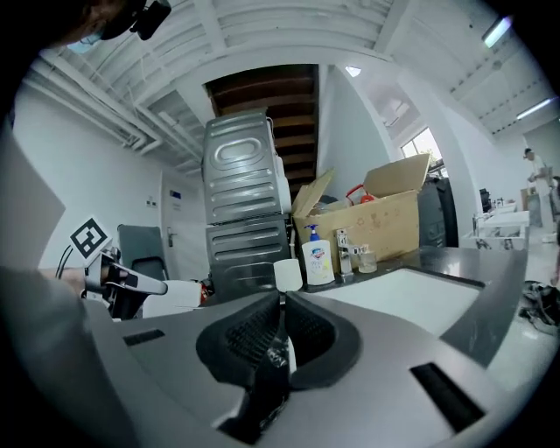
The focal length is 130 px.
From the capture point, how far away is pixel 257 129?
809 mm

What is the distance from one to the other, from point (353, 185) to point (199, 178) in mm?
3130

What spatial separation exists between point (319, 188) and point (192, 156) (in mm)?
2588

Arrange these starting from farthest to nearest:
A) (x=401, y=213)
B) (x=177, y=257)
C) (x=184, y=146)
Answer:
1. (x=177, y=257)
2. (x=184, y=146)
3. (x=401, y=213)

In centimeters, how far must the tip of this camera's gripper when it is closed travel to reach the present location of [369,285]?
37.6

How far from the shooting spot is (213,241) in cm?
78.0

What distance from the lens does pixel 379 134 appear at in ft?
2.463

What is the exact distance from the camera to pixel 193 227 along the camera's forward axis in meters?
2.596

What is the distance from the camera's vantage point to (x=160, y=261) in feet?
4.720

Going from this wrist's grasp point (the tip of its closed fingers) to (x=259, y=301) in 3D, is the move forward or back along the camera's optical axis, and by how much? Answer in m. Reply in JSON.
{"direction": "back", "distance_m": 0.019}

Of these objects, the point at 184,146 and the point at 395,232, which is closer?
the point at 395,232

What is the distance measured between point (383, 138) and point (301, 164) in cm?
139.4

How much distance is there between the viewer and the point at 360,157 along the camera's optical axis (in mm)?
1052

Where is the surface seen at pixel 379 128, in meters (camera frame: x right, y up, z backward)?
(0.759, 0.757, -0.748)

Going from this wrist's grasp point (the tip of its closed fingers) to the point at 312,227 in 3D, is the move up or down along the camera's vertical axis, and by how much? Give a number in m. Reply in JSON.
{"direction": "up", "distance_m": 0.045}

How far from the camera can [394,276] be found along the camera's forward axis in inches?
13.22

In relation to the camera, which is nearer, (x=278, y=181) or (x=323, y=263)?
(x=323, y=263)

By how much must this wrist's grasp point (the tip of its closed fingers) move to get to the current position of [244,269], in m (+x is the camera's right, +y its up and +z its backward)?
(-0.219, -0.213, -0.664)

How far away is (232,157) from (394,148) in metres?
1.187

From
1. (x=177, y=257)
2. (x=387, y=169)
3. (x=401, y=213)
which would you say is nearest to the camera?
(x=401, y=213)

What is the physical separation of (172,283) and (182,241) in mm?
2117

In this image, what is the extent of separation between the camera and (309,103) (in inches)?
51.62

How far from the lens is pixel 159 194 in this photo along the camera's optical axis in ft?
5.639

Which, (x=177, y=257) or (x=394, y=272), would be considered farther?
(x=177, y=257)

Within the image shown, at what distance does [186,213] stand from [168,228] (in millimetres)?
621

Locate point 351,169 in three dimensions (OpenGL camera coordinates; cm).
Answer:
(74.9, 60.4, -126.2)

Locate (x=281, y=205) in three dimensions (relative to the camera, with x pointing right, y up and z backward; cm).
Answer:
(-0.1, 12.3, -79.1)
